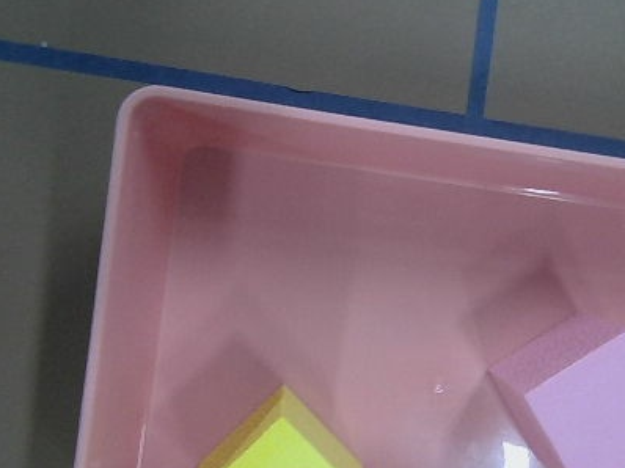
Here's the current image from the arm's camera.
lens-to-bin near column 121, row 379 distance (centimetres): 33.0
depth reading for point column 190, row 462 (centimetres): 39.6
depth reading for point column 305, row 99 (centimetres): 39.6
